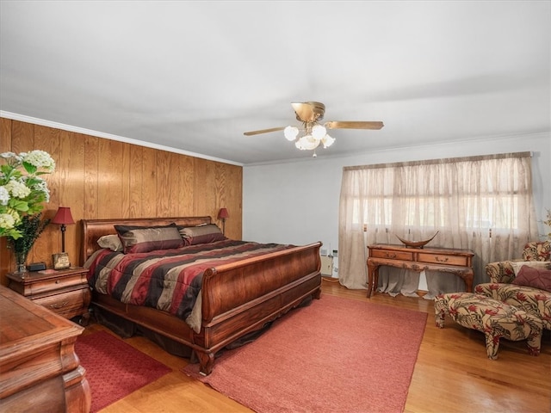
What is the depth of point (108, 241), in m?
3.393
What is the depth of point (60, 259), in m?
3.059
